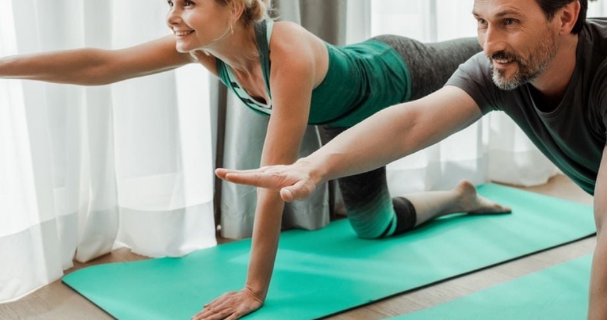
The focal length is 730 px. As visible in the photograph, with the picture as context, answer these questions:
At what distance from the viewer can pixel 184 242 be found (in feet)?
8.26

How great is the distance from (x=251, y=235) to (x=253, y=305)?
29.1 inches

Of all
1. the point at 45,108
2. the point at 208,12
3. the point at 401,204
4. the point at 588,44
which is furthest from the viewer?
the point at 401,204

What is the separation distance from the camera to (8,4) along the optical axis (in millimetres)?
2148

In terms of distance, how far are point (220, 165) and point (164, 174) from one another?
28 cm

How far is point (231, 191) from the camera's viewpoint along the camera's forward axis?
104 inches

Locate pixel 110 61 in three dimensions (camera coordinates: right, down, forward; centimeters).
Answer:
(-54, -27, 206)

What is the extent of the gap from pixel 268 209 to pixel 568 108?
82 cm

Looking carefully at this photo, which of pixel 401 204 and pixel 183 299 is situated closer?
pixel 183 299

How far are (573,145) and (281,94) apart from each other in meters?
0.74

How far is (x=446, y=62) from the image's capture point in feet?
8.13

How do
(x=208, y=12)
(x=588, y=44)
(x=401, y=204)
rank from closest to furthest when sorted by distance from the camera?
(x=588, y=44)
(x=208, y=12)
(x=401, y=204)

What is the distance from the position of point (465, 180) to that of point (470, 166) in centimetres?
60

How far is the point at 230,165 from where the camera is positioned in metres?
2.64

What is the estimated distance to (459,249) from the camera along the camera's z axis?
248 centimetres

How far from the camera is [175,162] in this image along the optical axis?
250 cm

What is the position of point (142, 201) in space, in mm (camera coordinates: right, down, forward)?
(-541, 140, 2483)

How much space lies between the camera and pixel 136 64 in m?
2.08

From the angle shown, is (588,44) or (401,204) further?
(401,204)

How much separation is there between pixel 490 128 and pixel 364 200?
1353 mm

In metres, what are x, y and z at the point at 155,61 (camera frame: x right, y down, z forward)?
(-0.42, -0.28, 2.10)

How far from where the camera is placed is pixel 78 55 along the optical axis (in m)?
2.01

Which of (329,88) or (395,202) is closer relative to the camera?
(329,88)
